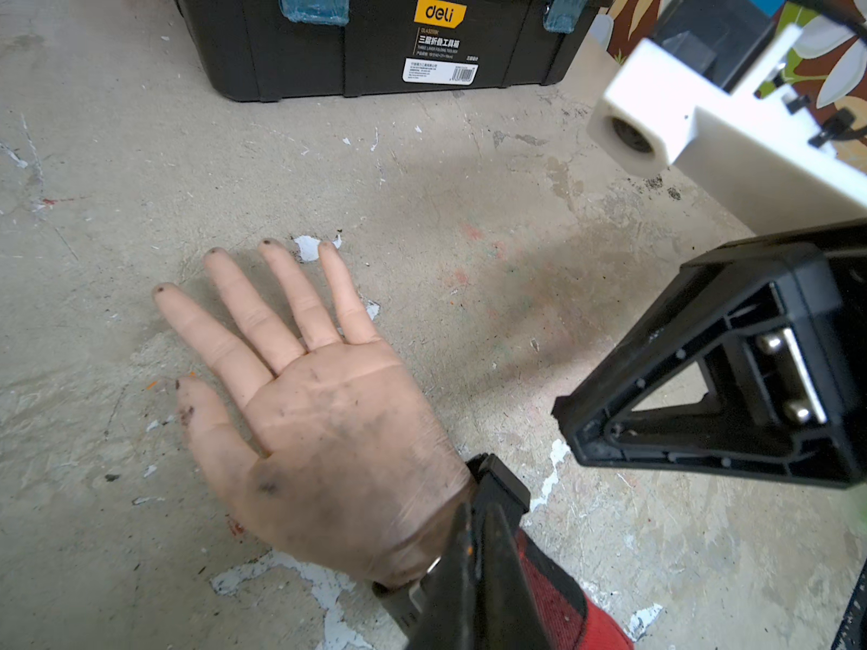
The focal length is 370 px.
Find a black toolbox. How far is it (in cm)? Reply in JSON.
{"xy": [407, 46], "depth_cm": 32.5}
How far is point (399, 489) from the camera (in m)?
0.149
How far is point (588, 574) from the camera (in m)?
0.210
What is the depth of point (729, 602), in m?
0.229
